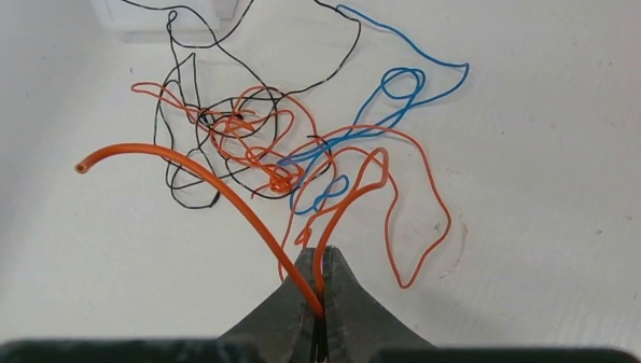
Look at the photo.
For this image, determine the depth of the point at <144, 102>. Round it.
About 40 centimeters.
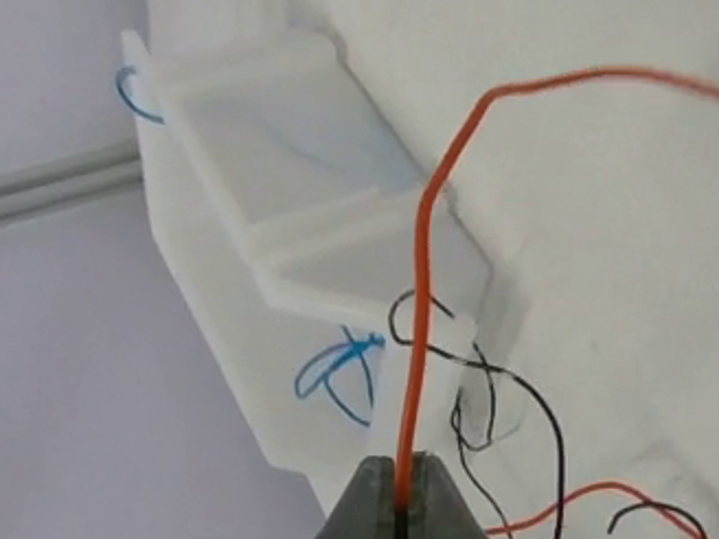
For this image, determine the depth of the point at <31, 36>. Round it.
About 68 centimeters.
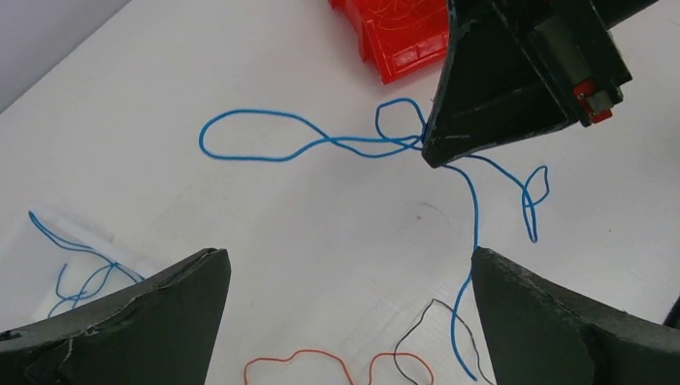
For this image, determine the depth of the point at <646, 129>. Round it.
About 43 centimeters.
